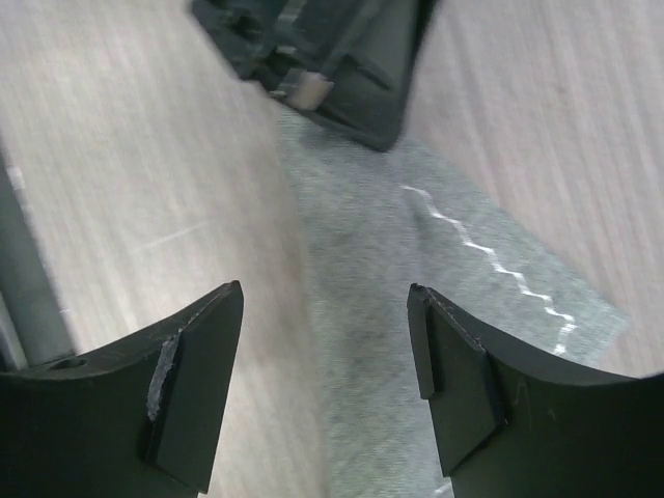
1. In three-dimensional space, how far apart are the spot at (465, 117) and the spot at (177, 98) in inches? Just the number.
5.7
2. Any idea how far the spot at (34, 49) is from the spot at (366, 382) in inches? Just the number.
8.9
3. Does the spot at (277, 122) lie beyond 4 inches of the camera?
Yes.
4. i need the depth for the spot at (177, 98)
Answer in inches. Just the number.
7.7
